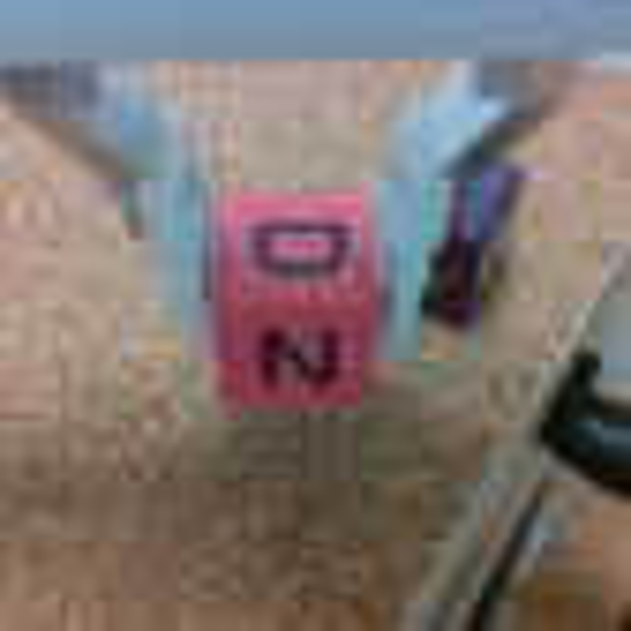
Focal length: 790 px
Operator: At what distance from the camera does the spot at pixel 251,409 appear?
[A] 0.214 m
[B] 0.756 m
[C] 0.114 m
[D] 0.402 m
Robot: [A]
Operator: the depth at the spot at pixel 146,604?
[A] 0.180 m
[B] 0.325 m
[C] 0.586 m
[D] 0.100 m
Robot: [A]
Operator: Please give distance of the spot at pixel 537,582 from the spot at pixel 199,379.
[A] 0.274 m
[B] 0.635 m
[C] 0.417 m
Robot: [A]
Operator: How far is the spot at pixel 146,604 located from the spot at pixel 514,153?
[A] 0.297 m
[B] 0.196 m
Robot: [B]
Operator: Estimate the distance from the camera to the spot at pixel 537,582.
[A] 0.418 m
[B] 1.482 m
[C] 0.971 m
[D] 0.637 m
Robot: [A]
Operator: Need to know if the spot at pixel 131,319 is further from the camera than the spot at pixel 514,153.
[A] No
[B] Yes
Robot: [A]
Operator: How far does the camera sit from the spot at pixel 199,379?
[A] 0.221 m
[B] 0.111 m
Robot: [A]
